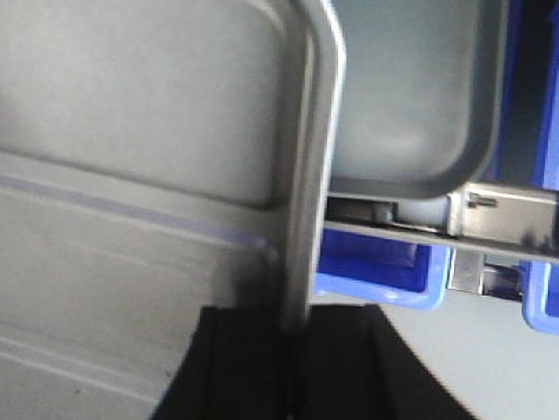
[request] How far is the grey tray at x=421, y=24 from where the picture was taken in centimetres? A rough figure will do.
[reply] 30cm
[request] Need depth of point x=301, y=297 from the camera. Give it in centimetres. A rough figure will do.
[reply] 11cm
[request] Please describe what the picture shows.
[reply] The picture is a close view of grey, tray-like containers with raised rims, alongside blue plastic parts and a metal rail, with a dark, blurred gripper at the lower edge.
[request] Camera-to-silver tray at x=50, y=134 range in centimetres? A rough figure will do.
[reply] 15cm
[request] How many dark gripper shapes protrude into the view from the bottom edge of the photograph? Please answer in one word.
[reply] Two
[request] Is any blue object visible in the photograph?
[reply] Yes, there are blue objects visible on the right side of the photograph.
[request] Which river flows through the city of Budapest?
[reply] The Danube
